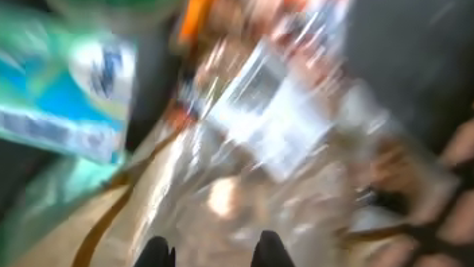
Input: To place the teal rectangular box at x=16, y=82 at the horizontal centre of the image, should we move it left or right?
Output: right
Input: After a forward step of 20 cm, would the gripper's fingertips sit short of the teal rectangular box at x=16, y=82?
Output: no
